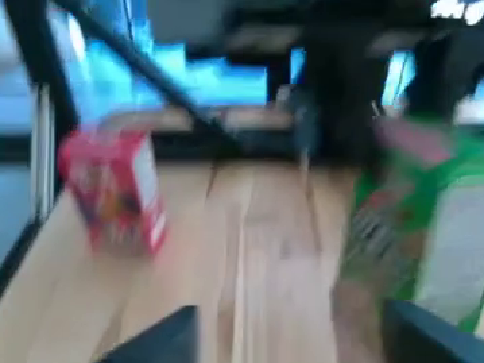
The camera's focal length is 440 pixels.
The red box at (105, 154) is roughly 8 centimeters across.
Measured end to end, the red box at (105, 154) is approximately 12 centimeters.
The photo places the red box at (105, 154) at a depth of 38 centimeters.
The green cereal box at (450, 166) appears at a camera distance of 21 centimeters.
